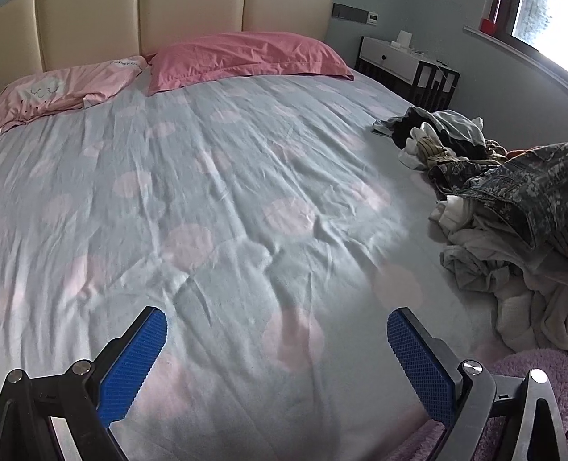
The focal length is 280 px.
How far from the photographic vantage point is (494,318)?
0.294m

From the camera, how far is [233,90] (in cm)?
71.3

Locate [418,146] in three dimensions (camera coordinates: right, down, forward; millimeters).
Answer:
(281, -175, 504)

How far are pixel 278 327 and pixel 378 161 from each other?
39.9 centimetres

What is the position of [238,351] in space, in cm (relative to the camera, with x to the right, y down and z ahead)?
(-4.6, 12.4, 25.8)

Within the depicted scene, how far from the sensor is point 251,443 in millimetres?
198

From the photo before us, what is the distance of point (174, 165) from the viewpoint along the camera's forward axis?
45.2 cm

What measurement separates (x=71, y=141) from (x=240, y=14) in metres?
0.954

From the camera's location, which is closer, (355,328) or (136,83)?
(355,328)

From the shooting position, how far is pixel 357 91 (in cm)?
83.2

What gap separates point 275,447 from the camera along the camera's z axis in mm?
198

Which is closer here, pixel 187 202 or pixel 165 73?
pixel 187 202

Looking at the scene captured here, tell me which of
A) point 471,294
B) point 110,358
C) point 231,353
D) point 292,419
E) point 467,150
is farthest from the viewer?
point 467,150

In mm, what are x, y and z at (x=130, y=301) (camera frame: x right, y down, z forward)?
(-179, 84, 278)

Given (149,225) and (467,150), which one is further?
(467,150)

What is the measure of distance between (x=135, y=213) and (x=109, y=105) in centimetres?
51.8

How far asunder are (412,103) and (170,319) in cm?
148.7

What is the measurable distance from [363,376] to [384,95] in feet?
2.997

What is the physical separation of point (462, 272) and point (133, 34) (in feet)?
4.407

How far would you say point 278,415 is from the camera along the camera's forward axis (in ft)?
0.720

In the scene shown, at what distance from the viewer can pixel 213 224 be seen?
36.9 cm

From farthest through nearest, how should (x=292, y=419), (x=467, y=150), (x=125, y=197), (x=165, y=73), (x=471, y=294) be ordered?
(x=165, y=73), (x=467, y=150), (x=125, y=197), (x=471, y=294), (x=292, y=419)

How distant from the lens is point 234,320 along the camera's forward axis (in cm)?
28.1
